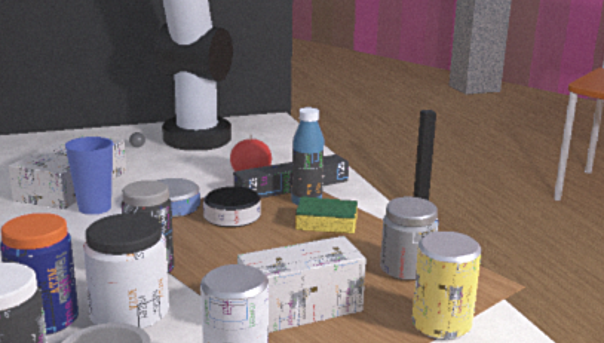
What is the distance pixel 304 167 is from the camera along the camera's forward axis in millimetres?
1175

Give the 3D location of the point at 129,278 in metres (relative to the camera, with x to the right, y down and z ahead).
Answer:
(-0.187, 0.118, 0.847)

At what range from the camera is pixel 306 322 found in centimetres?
88.6

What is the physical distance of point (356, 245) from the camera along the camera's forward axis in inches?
42.31

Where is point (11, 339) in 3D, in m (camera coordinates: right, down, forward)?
(-0.250, 0.146, 0.684)

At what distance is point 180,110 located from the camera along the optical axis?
1.441 m

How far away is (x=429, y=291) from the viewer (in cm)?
83.5

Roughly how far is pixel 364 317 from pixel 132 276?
0.273 meters

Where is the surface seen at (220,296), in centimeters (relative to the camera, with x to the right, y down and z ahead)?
(-7.6, 12.0, 72.3)

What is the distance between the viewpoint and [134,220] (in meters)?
0.887

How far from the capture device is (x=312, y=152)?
1.166 meters

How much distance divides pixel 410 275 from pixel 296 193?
0.967 ft

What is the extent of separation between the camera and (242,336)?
0.737 m

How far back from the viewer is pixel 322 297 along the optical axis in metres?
0.881
